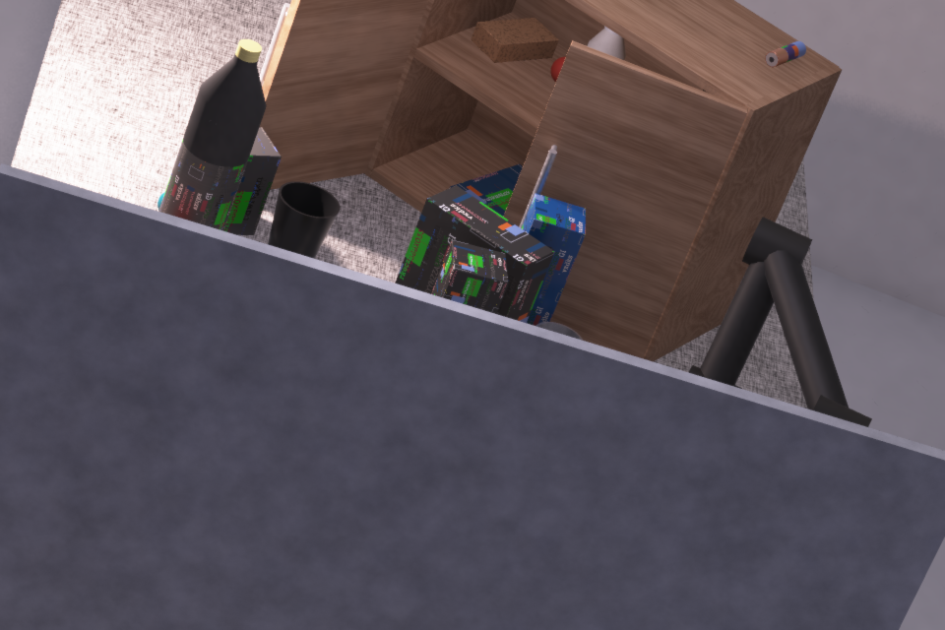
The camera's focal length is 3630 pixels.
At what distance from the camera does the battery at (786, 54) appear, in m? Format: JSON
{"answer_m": 4.78}
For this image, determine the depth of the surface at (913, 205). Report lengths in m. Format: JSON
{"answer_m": 7.09}
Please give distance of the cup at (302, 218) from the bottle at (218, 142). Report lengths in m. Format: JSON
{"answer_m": 0.16}
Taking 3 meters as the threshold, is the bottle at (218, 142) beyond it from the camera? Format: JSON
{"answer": true}
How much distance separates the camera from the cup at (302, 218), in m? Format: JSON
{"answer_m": 4.69}
